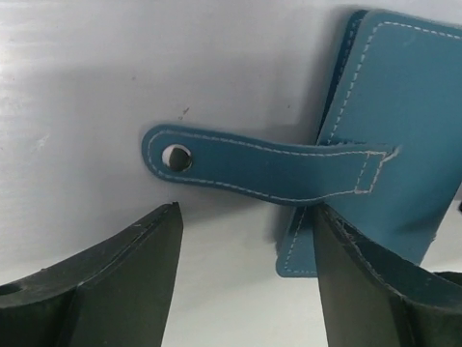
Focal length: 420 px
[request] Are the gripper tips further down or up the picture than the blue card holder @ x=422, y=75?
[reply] down
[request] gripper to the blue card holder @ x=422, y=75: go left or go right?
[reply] right
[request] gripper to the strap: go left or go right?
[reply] right
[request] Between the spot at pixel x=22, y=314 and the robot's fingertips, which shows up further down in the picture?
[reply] the spot at pixel x=22, y=314
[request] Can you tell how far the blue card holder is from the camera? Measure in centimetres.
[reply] ~13.8 centimeters
